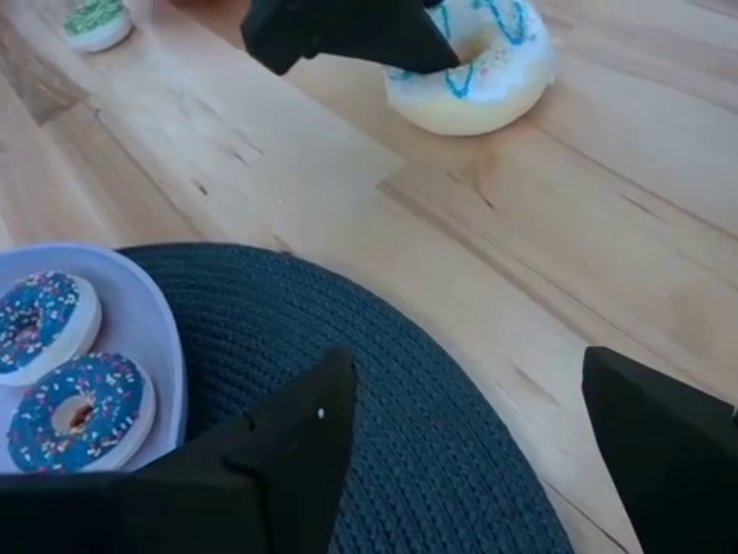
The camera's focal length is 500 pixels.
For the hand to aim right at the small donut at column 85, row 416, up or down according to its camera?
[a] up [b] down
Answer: [b]
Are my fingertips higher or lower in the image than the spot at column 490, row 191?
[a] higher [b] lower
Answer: [b]
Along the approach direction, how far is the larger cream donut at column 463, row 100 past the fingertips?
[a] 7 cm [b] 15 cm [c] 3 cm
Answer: [b]
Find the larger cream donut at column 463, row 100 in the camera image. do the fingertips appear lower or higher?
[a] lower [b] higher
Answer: [a]
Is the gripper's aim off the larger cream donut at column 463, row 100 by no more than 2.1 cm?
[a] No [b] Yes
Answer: [a]
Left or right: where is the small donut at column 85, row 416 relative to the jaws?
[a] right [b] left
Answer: [b]
